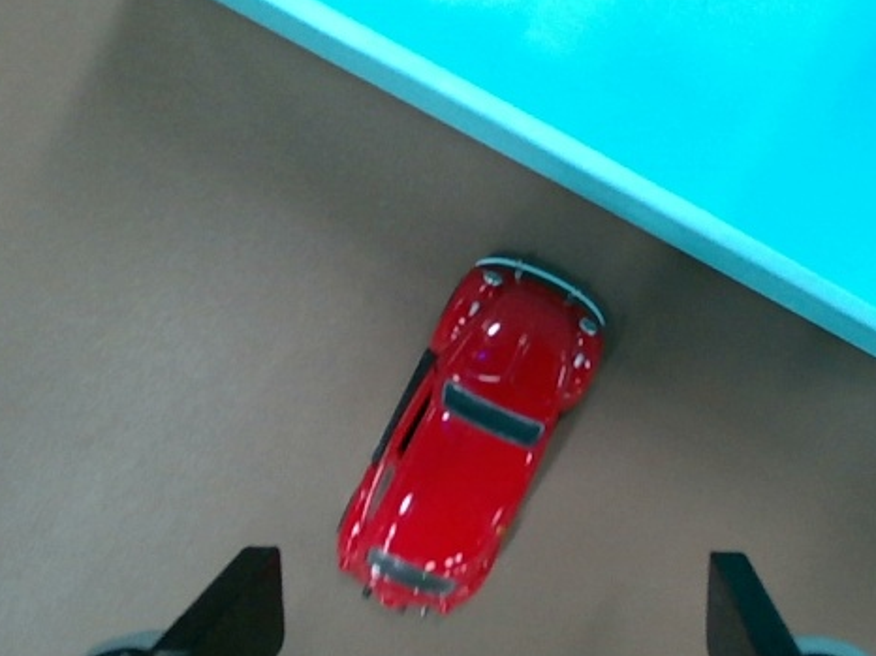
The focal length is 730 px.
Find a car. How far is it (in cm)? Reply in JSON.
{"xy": [514, 356], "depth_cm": 20.4}
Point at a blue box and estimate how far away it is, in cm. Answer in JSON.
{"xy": [852, 74], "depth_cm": 23.4}
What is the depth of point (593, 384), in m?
0.23
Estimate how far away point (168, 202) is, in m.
0.21
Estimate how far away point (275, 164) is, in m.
0.22
